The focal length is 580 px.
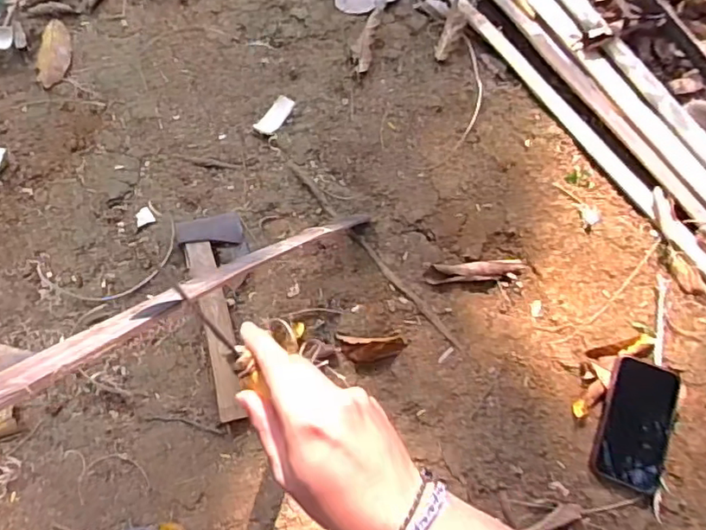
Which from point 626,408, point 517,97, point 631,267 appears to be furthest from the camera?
point 517,97

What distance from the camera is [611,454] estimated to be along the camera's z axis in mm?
740

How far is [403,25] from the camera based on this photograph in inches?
37.37

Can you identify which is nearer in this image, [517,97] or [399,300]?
[399,300]

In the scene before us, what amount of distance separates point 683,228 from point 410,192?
1.209 ft

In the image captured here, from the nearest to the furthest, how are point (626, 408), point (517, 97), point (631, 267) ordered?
point (626, 408), point (631, 267), point (517, 97)

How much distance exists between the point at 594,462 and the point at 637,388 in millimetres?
102

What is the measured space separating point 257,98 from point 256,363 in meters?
0.591

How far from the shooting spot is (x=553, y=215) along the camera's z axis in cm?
83.6

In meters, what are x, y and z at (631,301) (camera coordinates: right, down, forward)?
(0.351, 0.045, 0.810)

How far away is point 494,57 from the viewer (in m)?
0.941

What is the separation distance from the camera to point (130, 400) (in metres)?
0.696

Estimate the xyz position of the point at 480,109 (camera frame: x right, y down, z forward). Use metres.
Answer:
(0.186, -0.236, 0.901)

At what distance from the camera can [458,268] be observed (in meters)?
0.786

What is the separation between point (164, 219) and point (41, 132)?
0.804ft

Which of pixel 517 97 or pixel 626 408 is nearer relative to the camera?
pixel 626 408

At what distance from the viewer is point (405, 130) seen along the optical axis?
0.877 metres

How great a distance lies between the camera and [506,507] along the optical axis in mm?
712

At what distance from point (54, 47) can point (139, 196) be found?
0.300 meters

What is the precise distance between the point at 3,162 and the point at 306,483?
69.9 centimetres

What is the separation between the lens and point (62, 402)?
0.686 meters

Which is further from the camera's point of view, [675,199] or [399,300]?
[675,199]

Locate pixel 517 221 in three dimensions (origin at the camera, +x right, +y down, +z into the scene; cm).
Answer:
(21.8, -6.1, 83.0)
